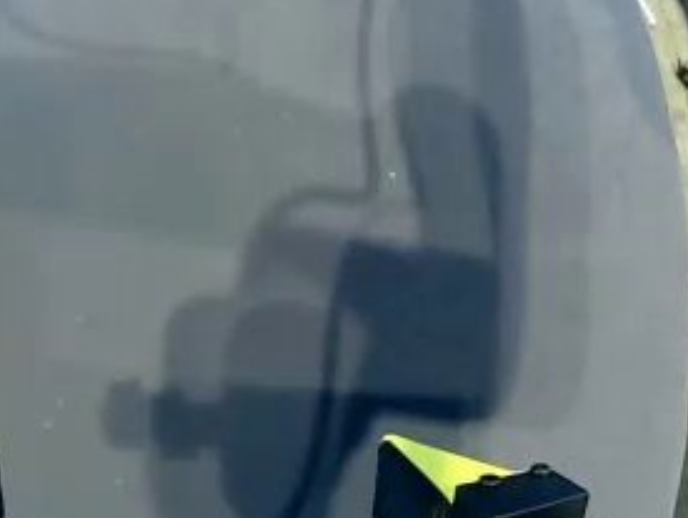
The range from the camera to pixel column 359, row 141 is 35 cm.
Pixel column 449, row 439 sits 33 cm from the camera.
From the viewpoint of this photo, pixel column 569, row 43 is 40 cm away.
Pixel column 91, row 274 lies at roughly 31 cm from the camera.
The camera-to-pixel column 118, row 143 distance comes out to 32 cm.
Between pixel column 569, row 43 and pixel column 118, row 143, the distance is 38 cm.
